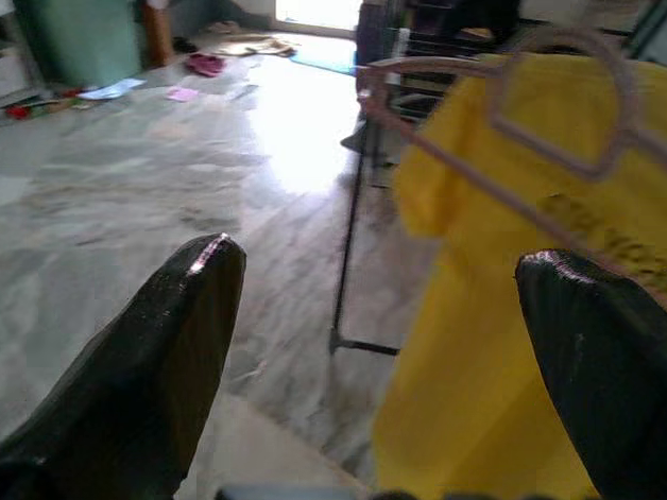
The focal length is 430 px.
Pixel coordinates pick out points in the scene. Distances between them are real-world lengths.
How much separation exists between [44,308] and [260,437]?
58.4 cm

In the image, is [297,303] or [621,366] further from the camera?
[297,303]

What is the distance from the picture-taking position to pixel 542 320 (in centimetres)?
9.0

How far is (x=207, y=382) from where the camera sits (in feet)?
0.25

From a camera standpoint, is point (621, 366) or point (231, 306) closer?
point (621, 366)

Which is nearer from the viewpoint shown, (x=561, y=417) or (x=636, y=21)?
(x=561, y=417)

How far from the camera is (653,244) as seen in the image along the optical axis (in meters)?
0.28

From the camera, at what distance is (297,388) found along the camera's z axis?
0.90m

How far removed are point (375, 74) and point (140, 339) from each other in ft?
0.97

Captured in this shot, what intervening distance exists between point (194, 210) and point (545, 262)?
1.28m

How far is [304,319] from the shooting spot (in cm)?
102.9

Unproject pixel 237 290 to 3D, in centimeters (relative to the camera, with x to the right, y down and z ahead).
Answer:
(-2.2, 0.9, 9.9)

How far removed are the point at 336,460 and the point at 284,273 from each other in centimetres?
48.2

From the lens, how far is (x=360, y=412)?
878mm

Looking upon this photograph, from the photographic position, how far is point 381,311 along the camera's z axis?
106.7 cm

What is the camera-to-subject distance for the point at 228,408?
860 millimetres

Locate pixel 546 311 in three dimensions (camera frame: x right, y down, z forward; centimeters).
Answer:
(4.4, 1.3, 8.8)
